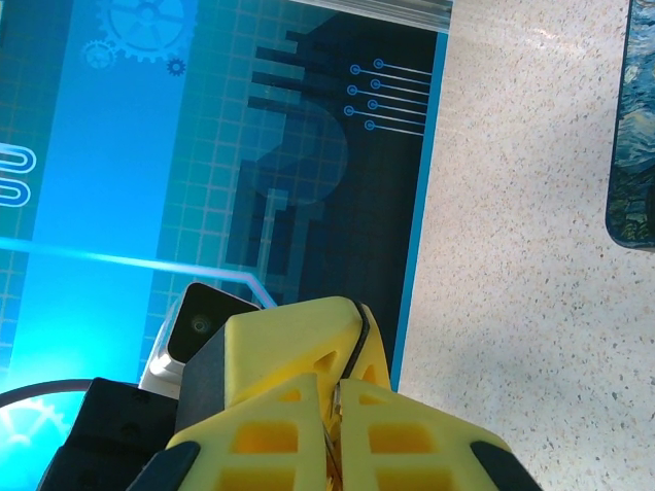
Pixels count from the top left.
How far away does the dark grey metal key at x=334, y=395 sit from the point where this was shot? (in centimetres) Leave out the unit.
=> 8.2
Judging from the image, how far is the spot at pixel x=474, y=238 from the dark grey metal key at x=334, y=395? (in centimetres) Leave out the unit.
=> 39.3
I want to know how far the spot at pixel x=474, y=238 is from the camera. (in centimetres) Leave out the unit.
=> 43.9
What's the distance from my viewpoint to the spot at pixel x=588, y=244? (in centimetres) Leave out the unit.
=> 27.1
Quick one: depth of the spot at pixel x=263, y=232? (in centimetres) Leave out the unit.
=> 67.0
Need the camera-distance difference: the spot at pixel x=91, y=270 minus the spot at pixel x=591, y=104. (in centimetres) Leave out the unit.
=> 34.4
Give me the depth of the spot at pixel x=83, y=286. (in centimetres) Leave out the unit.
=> 63.1
